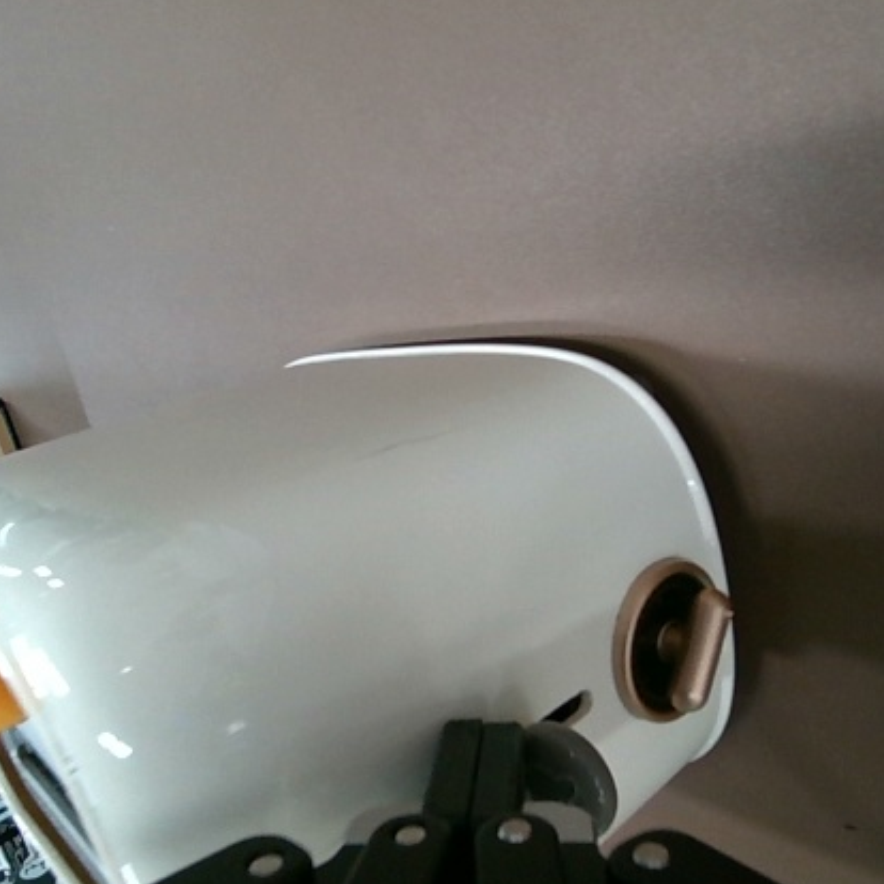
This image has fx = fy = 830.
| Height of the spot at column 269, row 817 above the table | 0.139 m |
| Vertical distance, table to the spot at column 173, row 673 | 0.143 m |
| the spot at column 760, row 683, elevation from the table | 0.000 m |
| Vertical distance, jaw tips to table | 0.102 m |
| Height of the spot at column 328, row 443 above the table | 0.092 m |
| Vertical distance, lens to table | 0.179 m |
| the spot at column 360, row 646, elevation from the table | 0.115 m |
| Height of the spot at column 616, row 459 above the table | 0.038 m |
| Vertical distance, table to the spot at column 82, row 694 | 0.156 m |
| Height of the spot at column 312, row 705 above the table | 0.127 m |
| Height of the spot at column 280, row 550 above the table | 0.118 m |
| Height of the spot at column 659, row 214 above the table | 0.000 m |
